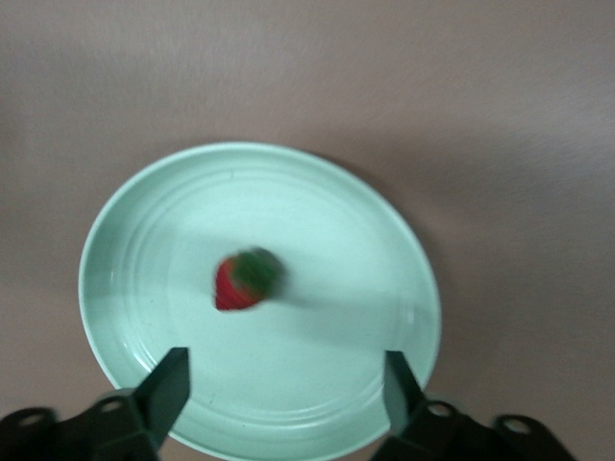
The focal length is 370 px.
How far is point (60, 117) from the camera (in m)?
0.204
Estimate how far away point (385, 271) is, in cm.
20.5
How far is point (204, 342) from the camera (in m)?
0.236
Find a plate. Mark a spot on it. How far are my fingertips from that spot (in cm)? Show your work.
Where the fingertips would meet: at (287, 375), depth ≈ 16.4 cm
Plate: at (135, 220), depth ≈ 20.5 cm
Forward = object depth - fingertip depth = 20.5 - 16.4 = 4.1 cm
Right of the fingertips ≈ -8.7 cm
Down from the fingertips ≈ -7.0 cm
Total distance = sqrt(forward^2 + right^2 + down^2) = sqrt(4.1^2 + (-8.7)^2 + (-7.0)^2) = 11.9 cm
